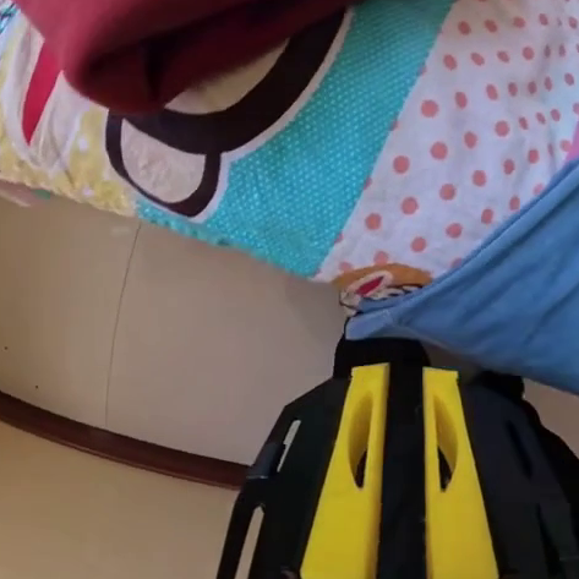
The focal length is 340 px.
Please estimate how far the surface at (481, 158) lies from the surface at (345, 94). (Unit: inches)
3.0
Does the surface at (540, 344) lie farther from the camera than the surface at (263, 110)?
Yes.
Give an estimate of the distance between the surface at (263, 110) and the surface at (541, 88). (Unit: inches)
6.4
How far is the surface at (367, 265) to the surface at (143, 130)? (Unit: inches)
5.3
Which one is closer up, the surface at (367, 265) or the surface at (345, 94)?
surface at (345, 94)
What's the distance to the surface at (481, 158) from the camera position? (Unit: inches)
6.3
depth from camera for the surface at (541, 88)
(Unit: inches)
6.3
